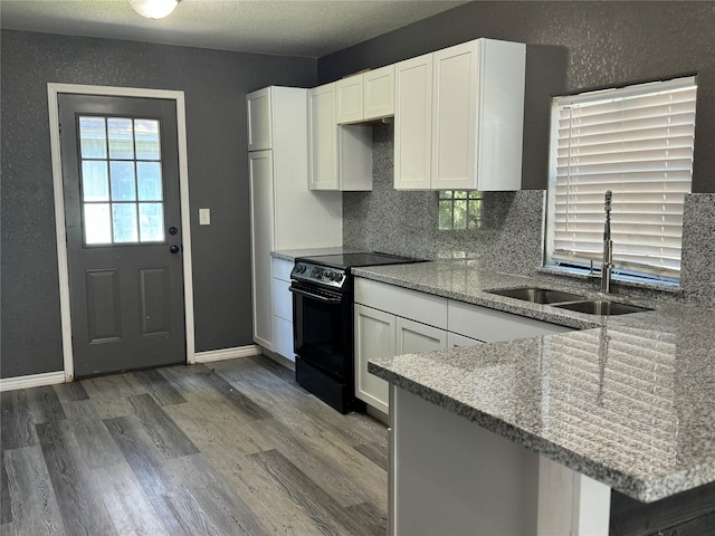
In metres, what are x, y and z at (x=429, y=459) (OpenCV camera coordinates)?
(0.17, 0.45, 1.47)

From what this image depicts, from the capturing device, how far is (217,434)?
3.47 meters

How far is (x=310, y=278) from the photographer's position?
4.00 meters

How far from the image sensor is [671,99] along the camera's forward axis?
8.41ft

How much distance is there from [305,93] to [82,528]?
3287mm

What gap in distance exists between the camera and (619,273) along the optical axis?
9.34 feet

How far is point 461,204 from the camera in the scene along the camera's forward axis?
146 inches

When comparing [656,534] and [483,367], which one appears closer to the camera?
[656,534]

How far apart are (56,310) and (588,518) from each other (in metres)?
4.16

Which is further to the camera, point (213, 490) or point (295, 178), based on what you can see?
point (295, 178)

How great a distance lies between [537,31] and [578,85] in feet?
1.34

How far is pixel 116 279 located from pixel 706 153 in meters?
3.83

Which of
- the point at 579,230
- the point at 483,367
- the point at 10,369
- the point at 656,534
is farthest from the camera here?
the point at 10,369

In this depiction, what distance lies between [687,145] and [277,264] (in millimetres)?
2898

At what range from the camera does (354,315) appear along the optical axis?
3.73 m

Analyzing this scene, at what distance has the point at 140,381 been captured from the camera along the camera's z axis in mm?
4461

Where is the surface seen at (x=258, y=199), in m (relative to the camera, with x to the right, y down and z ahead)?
(-0.77, -0.54, 4.84)

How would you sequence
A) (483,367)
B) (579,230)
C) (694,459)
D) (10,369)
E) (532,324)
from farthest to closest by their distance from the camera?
(10,369) > (579,230) > (532,324) > (483,367) > (694,459)

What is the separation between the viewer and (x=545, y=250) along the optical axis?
3191 millimetres

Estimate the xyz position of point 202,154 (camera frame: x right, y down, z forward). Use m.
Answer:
(-1.19, -0.87, 4.77)

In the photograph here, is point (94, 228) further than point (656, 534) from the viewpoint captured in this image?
Yes

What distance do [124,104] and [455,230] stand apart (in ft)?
8.38

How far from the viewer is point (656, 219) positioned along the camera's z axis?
8.73 feet
